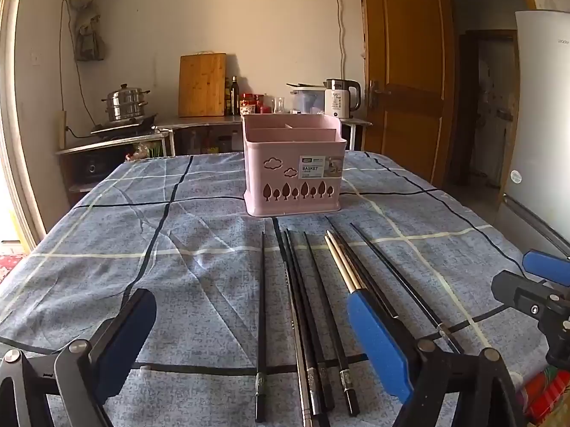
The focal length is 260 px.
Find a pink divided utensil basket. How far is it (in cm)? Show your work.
Pixel: (293, 167)
Endpoints: (245, 166), (343, 163)
Apparent span = √((343 − 245)² + (166 − 163)²) = 98 px
Real span ≈ 14.5 cm
Distance = focal length × real span ÷ apparent span = 260 × 14.5 ÷ 98 = 38.5 cm
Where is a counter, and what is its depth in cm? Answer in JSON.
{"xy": [205, 122], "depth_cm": 135.2}
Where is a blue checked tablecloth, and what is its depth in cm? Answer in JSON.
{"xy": [188, 227], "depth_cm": 35.3}
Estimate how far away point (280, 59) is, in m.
1.54
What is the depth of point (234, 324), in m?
0.21
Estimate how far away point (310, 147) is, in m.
0.35
